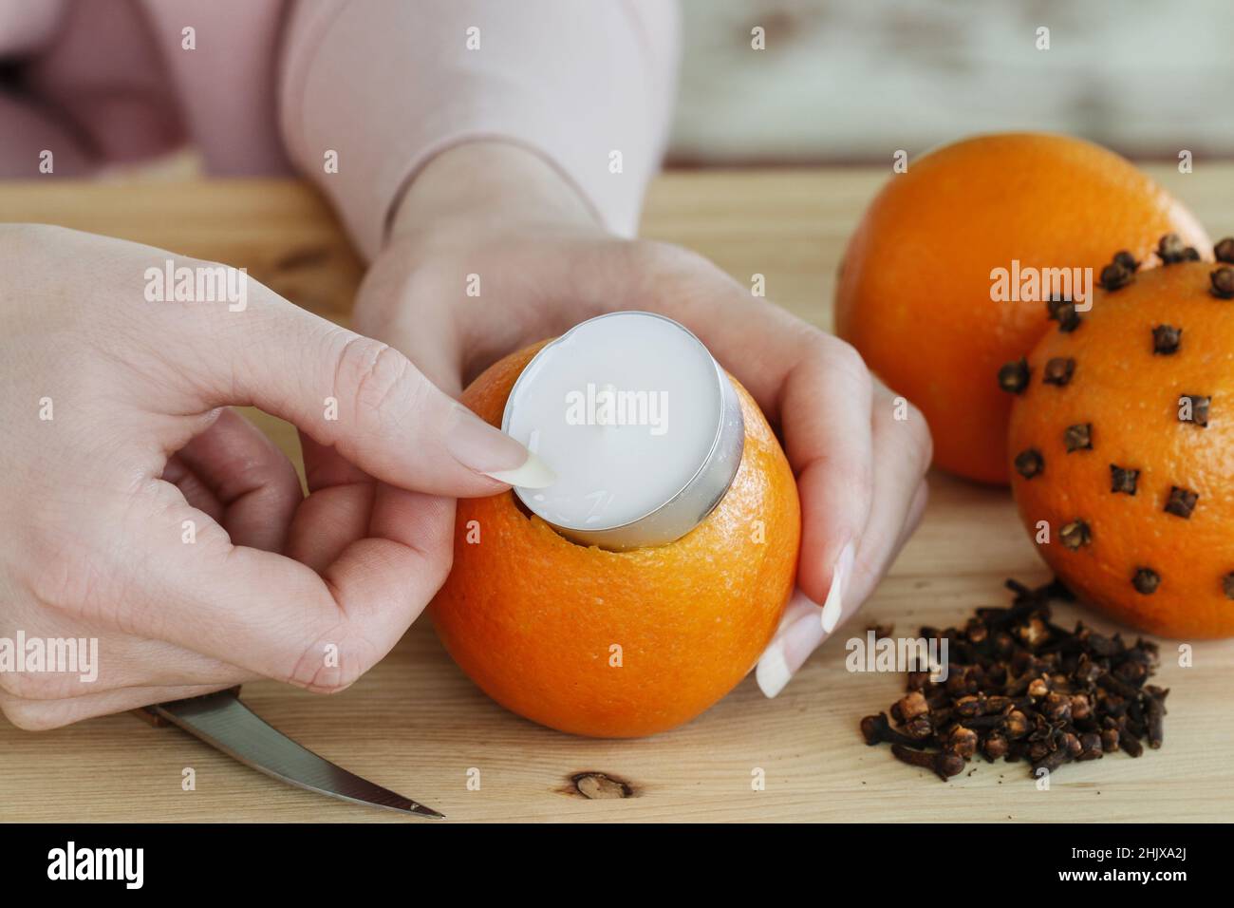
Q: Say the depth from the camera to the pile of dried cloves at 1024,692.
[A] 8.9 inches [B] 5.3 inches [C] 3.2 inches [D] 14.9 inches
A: D
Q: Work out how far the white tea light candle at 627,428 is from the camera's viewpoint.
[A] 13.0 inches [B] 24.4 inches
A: A
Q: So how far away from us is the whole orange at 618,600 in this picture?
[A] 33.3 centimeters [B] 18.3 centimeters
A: A
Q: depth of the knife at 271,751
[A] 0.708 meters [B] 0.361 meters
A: B
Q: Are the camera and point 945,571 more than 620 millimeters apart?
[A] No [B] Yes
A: A
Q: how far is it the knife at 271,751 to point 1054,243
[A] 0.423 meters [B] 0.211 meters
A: B
